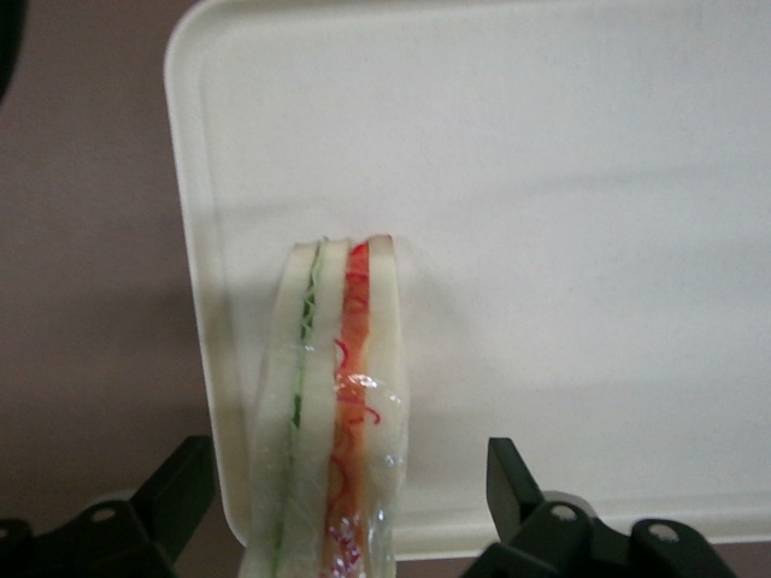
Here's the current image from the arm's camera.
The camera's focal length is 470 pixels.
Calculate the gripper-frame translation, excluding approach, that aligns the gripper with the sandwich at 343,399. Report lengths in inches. 0.1 inches to the left, then 0.6 inches up
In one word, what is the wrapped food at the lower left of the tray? Sandwich
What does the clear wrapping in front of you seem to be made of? Thin clear plastic
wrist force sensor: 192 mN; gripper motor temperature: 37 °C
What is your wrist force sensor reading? 192 mN
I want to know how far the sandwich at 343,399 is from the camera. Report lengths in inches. roughly 6.5 inches
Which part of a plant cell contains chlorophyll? The chloroplast
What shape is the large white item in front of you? Rectangle with rounded corners
